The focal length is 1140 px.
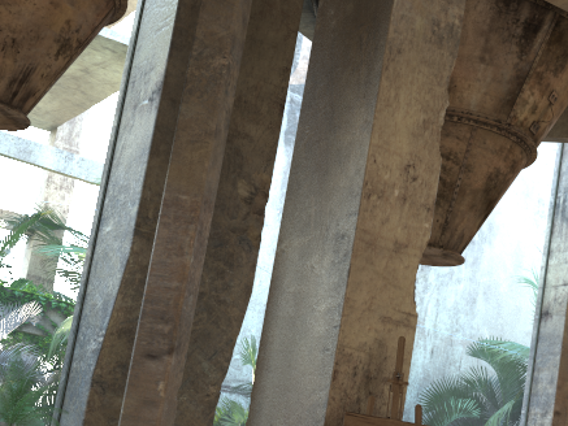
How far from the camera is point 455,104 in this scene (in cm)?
1125

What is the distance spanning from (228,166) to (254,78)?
0.98 m

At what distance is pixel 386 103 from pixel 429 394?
166 feet

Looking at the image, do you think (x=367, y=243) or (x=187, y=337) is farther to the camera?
(x=187, y=337)

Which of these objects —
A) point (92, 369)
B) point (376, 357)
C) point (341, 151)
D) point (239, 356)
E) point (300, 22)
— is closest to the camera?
point (376, 357)

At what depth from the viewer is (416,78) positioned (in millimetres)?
8220

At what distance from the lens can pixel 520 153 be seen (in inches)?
460

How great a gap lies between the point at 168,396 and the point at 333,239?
69.6 inches

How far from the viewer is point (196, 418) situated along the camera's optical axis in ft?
36.7

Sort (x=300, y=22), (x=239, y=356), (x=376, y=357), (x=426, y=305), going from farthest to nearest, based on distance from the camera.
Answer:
(x=426, y=305) → (x=239, y=356) → (x=300, y=22) → (x=376, y=357)

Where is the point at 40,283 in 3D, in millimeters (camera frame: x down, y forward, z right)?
(3084, 49341, -10456)

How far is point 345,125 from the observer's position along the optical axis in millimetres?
8309

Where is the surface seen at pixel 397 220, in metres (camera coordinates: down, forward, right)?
(0.05, 7.97, 0.79)

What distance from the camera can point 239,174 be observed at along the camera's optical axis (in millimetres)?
11439

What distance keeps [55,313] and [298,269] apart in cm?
4015

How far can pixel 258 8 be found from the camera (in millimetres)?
11811

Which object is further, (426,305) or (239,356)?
(426,305)

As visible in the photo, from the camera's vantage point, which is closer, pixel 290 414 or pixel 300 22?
pixel 290 414

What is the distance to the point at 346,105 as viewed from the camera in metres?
8.37

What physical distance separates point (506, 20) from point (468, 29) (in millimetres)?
369

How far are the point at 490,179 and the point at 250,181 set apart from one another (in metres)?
2.42

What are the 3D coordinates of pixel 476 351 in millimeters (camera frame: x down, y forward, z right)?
(6821, 55664, 9473)
